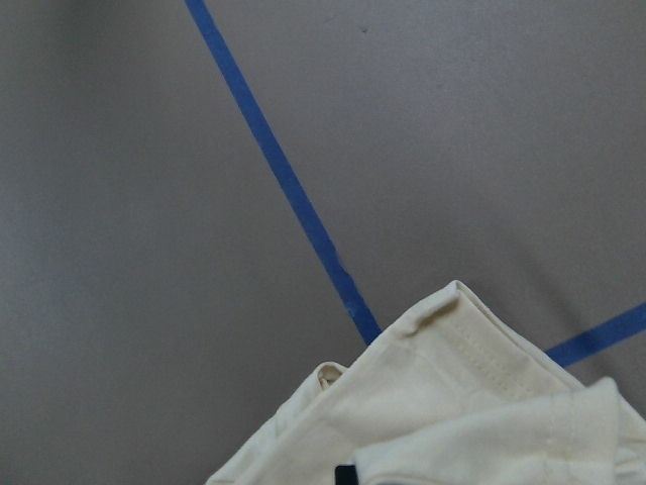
Does the gap between the lens and the spot at pixel <155, 378> exceed 45 centimetres? Answer yes or no. -> No.
Does the gap between the lens and the spot at pixel <51, 42> exceed 70 centimetres? Answer yes or no. -> No.
Does the gap between the lens and the spot at pixel <583, 318> exceed 51 centimetres? Answer yes or no. -> No.
Does the gap between the lens and the spot at pixel <97, 383> exceed 10 centimetres? Answer yes or no. -> Yes.
Does the gap between the lens and the spot at pixel <531, 182> exceed 15 centimetres? Answer yes or no. -> Yes.
Does the gap between the lens and the spot at pixel <324, 121> exceed 10 centimetres? Answer yes or no. -> Yes.
Camera-to-spot at pixel <503, 215> range? Give it in cm. -> 22.1
